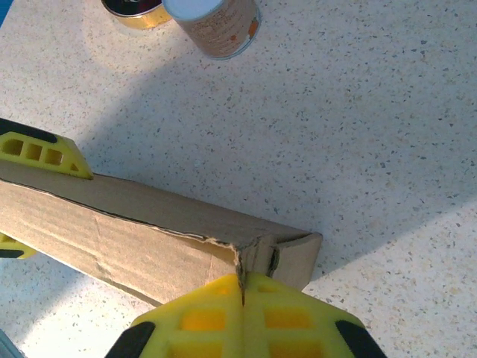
What's the along-axis gap between the gripper tips and the box @ (148, 232)?
A. 2.4 cm B. 1.3 cm
=> A. 2.4 cm
State the lateral offset of the box @ (148, 232) with respect to the gripper tips.
A. left: 3.7 cm B. right: 3.7 cm
=> A. left: 3.7 cm
